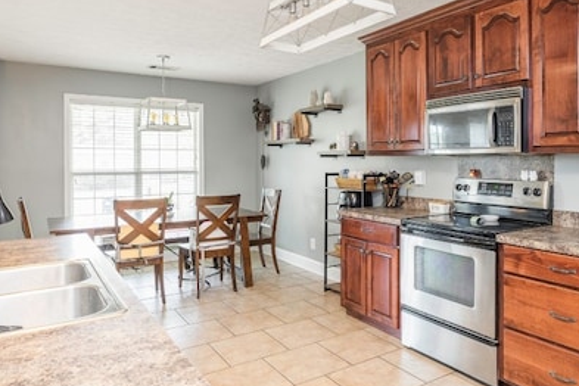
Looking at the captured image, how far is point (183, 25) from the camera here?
368cm

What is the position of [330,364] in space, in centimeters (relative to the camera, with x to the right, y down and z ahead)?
(27, 108, 303)

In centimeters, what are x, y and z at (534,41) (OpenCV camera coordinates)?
(142, -88, 253)

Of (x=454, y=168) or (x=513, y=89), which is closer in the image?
(x=513, y=89)

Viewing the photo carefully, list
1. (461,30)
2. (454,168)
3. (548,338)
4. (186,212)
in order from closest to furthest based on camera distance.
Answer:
(548,338), (461,30), (454,168), (186,212)

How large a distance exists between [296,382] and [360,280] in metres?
1.11

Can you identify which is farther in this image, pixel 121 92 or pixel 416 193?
pixel 121 92

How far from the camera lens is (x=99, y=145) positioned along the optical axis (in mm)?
5762

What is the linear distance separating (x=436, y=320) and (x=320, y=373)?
0.81 m

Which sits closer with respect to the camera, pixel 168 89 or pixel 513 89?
pixel 513 89

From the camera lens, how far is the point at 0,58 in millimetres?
5044

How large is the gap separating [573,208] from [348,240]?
169cm

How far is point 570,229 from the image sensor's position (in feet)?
8.75

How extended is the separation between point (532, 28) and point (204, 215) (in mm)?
3211

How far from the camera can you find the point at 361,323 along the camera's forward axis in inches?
147

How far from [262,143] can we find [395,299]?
12.0 feet

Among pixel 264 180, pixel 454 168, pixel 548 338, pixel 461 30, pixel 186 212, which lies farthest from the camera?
pixel 264 180

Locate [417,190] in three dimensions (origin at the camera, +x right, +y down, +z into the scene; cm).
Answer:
(113, -2, 399)

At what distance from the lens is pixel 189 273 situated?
18.3 ft

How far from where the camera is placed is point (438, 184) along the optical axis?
378 cm

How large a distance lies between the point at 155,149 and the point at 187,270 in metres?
1.64

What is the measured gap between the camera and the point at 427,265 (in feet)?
9.95

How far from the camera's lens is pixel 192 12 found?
336cm
